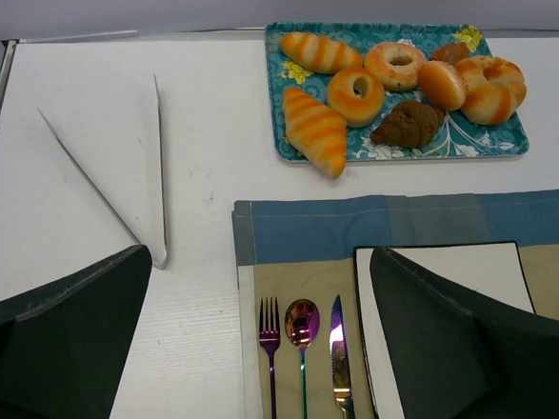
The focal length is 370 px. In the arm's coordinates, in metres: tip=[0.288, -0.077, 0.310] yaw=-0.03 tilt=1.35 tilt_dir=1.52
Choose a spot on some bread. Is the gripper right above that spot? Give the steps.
Bread: at (318, 133)
Where the gripper would land: (247, 346)
Error right in the image ≈ 0.079 m
Error up in the image ≈ 0.248 m
Image right, in the arm's axes = (cos(yaw), sin(yaw)) = (cos(-0.03), sin(-0.03)) = (1.000, -0.030)
Image up, in the arm's axes = (-sin(yaw), cos(yaw)) = (0.030, 1.000)
Move = error right × image right + error up × image up = 0.079 × (1.000, -0.030) + 0.248 × (0.030, 1.000) = (0.086, 0.246) m
Target = tip + move = (0.288, -0.077) + (0.086, 0.246) = (0.374, 0.169) m
Distance to move = √(0.086² + 0.246²) = 0.261 m
Lined up (within 0.02 m)? 0.261 ≥ 0.02, so no
